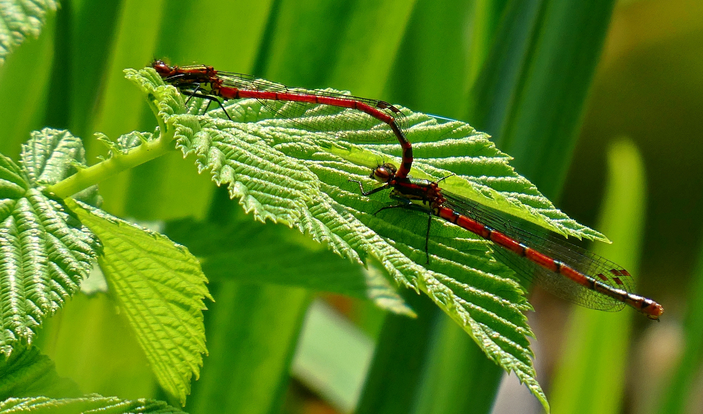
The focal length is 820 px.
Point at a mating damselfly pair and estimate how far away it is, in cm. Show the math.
Position in the image: (426, 194)
Edge pixels: (155, 60), (658, 317)
Size in pixels = sqrt((658 - 155)^2 + (317 - 60)^2) = 565 px
True size ≈ 6.0 cm
Depth = focal length * true size / size in pixels = 820 * 6.0 / 565 = 8.7 cm
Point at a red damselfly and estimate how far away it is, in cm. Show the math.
Position in the image: (522, 245)
Edge pixels: (349, 180), (661, 312)
Size in pixels = sqrt((661 - 349)^2 + (312 - 180)^2) = 339 px
True size ≈ 3.8 cm
Depth = focal length * true size / size in pixels = 820 * 3.8 / 339 = 9.2 cm
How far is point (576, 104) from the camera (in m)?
0.079
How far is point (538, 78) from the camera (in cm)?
8.0
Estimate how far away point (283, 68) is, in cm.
9.0
